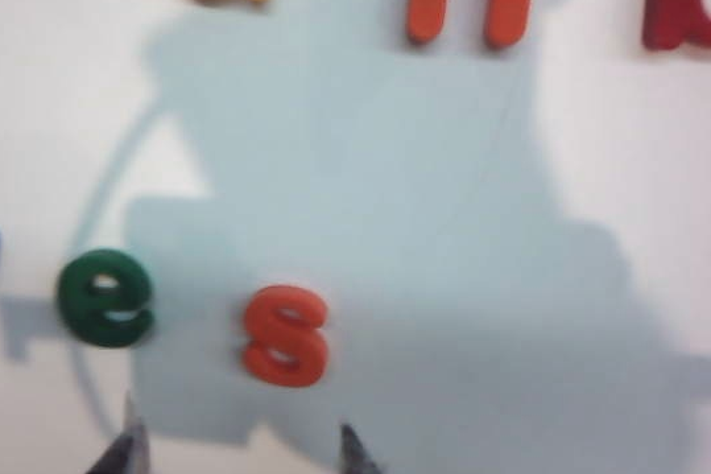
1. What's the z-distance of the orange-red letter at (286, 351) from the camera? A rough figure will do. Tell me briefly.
0.14 m from the camera.
